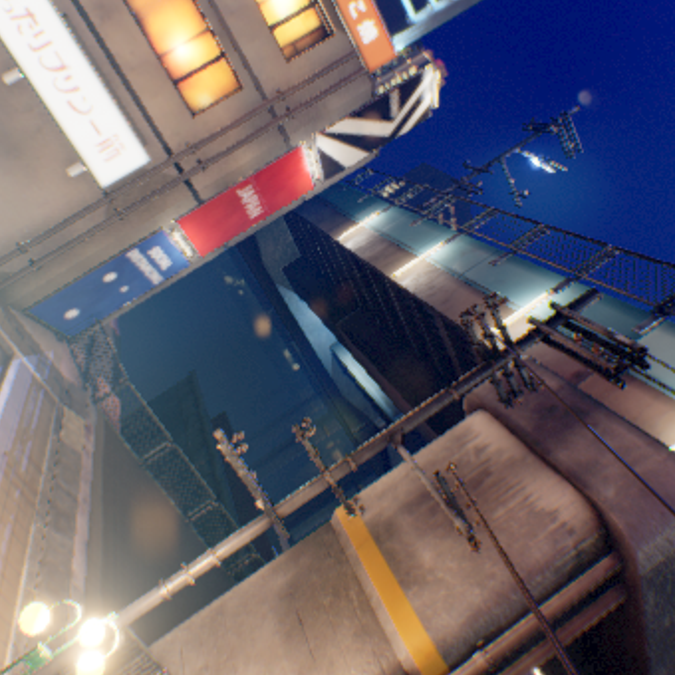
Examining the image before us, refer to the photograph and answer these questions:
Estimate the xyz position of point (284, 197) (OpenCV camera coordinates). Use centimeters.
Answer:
(-171, -455, 1975)

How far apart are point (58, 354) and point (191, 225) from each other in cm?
531

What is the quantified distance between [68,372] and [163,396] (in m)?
21.9

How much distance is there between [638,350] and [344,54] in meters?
12.2

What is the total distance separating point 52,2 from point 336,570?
13874mm

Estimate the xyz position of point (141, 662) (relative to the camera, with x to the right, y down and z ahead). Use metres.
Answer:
(-3.18, 5.09, 11.01)

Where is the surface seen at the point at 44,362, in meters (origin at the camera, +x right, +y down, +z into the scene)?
(-7.81, 0.56, 16.82)

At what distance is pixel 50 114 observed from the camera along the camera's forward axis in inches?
586

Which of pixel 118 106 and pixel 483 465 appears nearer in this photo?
pixel 483 465

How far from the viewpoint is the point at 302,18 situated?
16682mm

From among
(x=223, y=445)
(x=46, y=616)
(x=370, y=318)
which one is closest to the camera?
(x=46, y=616)

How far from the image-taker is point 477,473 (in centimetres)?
1066

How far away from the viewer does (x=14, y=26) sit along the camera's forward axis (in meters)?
13.9

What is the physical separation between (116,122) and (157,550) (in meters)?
10.9

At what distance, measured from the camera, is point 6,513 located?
11.3m

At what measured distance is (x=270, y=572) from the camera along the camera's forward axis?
11.2 metres

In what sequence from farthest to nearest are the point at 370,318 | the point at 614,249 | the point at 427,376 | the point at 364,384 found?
the point at 364,384 > the point at 370,318 > the point at 427,376 > the point at 614,249

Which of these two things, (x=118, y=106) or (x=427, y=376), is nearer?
(x=118, y=106)

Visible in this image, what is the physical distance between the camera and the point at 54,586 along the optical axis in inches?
444

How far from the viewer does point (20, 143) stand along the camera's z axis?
1512cm

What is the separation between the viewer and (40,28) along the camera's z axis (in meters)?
14.1

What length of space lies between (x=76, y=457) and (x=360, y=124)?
11993 millimetres

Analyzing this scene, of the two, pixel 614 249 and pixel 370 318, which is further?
pixel 370 318
